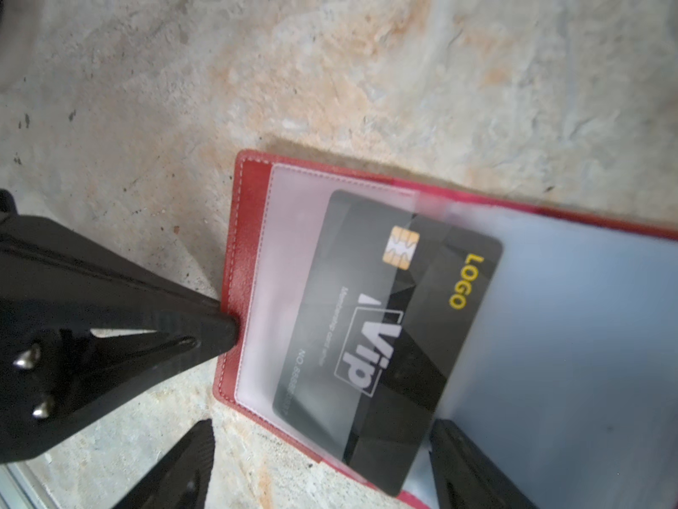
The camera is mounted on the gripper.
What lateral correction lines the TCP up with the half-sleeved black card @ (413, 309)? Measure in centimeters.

3.0 cm to the right.

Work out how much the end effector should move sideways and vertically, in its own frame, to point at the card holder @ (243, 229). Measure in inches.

1.2 in to the left / 2.0 in up.

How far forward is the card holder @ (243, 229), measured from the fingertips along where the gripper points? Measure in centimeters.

4.8 cm.

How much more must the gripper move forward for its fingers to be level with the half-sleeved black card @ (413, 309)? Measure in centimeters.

1.4 cm.

